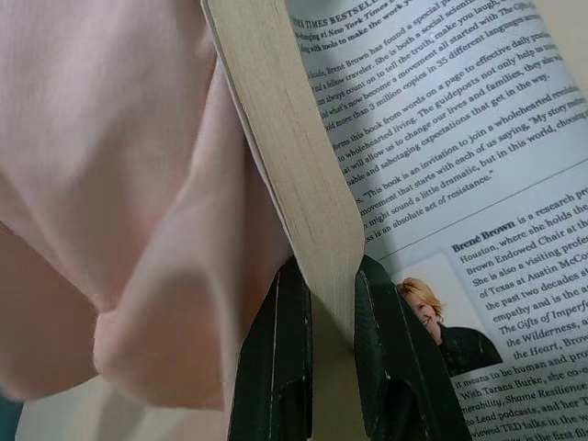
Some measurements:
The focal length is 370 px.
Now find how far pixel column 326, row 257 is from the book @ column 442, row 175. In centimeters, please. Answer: 4.6 centimeters
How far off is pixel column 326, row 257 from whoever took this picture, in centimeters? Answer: 8.4 centimeters
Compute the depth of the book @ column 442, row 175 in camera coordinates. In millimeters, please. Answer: 105 millimeters
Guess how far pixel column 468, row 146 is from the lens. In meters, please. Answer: 0.104 meters
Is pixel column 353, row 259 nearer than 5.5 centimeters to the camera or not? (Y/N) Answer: N
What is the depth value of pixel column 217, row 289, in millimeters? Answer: 86 millimeters
